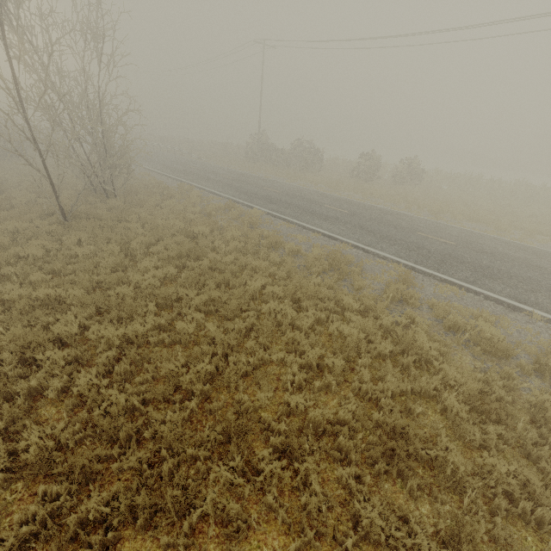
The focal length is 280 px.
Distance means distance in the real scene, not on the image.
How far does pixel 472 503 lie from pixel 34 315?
9442 millimetres

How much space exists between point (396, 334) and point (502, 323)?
372 centimetres

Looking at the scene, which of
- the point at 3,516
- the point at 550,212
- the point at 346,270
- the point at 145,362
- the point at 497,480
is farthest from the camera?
the point at 550,212

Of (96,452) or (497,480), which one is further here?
(497,480)

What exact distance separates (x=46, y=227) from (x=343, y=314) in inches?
497

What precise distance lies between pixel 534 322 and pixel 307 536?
8.73 metres

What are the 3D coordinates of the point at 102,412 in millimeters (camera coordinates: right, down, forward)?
(-2986, 2375, 4766)

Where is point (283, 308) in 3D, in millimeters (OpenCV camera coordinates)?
(225, 913, 7590)

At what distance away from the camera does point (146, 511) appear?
12.0 ft

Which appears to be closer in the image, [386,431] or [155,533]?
[155,533]

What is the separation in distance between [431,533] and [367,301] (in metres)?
5.09

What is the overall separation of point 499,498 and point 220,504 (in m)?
4.13

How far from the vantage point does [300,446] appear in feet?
15.7

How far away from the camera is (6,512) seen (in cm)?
370

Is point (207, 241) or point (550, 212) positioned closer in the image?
point (207, 241)

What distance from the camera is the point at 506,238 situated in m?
14.3

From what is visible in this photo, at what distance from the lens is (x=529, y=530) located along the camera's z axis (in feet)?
13.0

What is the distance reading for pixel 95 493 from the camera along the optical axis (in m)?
3.63

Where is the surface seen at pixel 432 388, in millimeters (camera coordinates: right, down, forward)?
(3273, 2358, 5738)

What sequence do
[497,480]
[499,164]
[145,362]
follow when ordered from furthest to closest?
[499,164] → [145,362] → [497,480]

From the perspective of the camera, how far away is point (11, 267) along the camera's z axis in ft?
28.5

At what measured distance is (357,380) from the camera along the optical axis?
5980 mm
